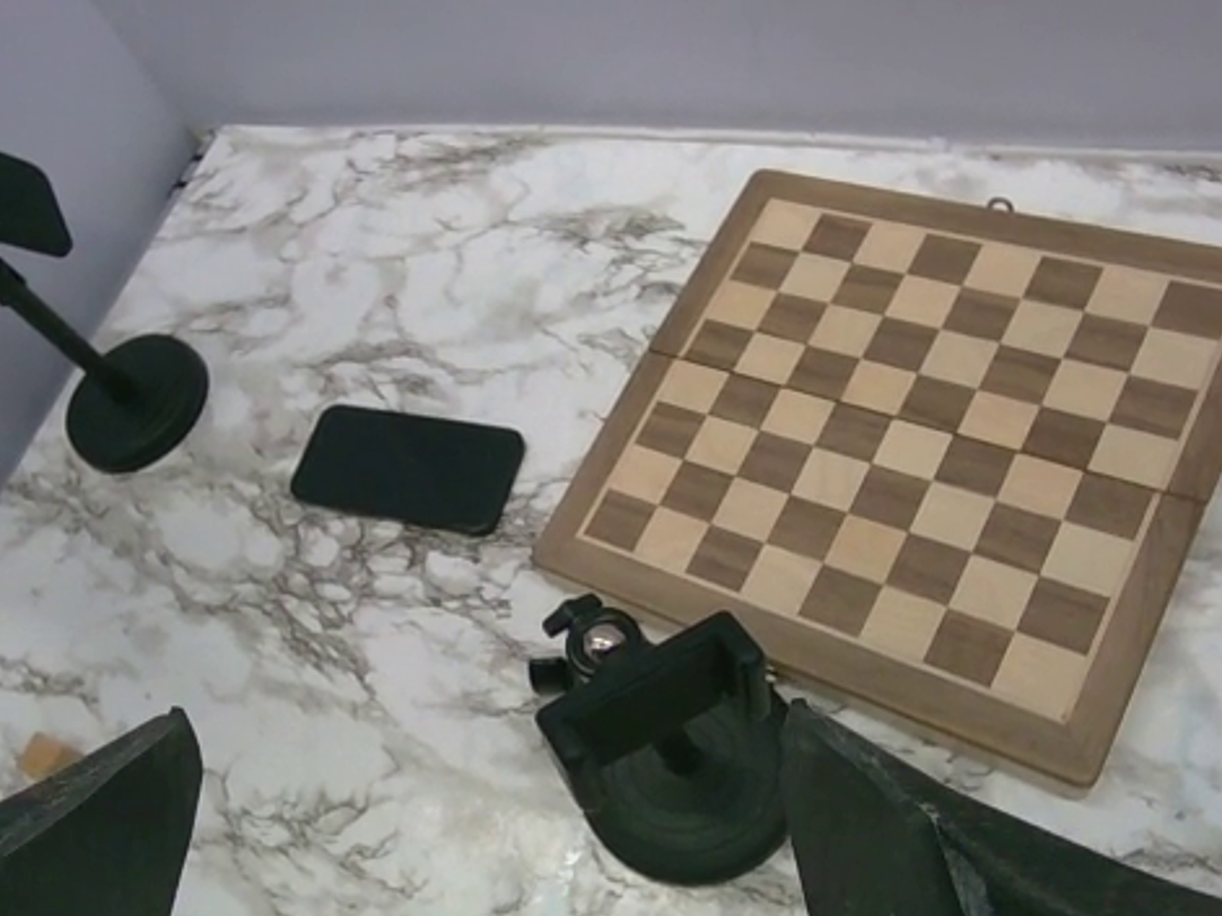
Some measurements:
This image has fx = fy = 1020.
If the image were cropped to keep only x >= width / 2, would the phone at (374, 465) be cut out? -> Yes
Which would more easily pass through a narrow gap, the chessboard at (917, 434) or the phone? -> The phone
If a lid made to fit the phone were put over the chessboard at (917, 434), would it be too small? -> Yes
